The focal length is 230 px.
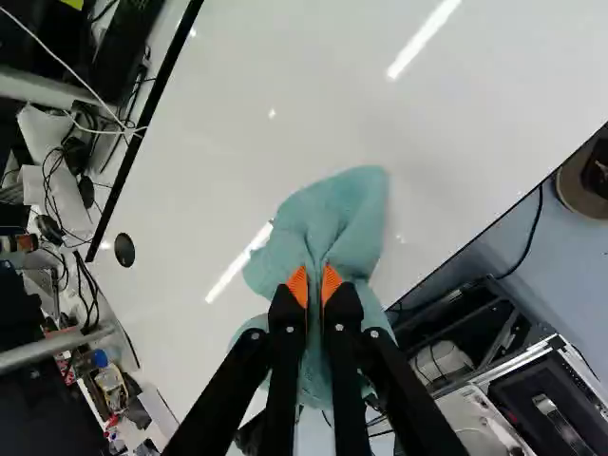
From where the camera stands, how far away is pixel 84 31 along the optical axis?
1.685 feet

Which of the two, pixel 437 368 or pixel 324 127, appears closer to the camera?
pixel 324 127

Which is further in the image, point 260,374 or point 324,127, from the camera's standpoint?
point 324,127

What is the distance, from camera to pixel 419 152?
28.2cm

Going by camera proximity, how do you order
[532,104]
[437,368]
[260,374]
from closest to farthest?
1. [260,374]
2. [532,104]
3. [437,368]

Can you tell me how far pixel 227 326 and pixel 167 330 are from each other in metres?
0.191

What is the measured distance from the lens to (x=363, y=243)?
19.3cm

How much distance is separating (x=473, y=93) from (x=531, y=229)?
2.861 ft

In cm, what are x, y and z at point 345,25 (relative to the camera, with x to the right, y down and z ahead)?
(4.4, -28.5, 30.1)

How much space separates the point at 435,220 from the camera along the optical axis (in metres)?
0.282

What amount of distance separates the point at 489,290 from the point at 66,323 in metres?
1.524

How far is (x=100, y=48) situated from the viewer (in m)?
0.481

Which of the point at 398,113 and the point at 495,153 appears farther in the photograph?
the point at 398,113

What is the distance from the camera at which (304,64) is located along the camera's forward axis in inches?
12.97

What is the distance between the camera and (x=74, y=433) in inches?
21.17

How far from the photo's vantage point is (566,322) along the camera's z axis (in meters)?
0.816

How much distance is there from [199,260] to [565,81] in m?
0.577

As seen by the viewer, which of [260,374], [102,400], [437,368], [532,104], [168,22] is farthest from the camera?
[102,400]

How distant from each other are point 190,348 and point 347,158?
0.504 m

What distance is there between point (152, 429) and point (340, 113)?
0.891 meters

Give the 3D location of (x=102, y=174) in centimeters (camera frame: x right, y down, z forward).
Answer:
(-53.2, -15.9, 56.6)

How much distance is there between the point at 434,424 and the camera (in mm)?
83

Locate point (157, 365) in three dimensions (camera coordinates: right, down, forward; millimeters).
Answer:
(-382, 315, 554)
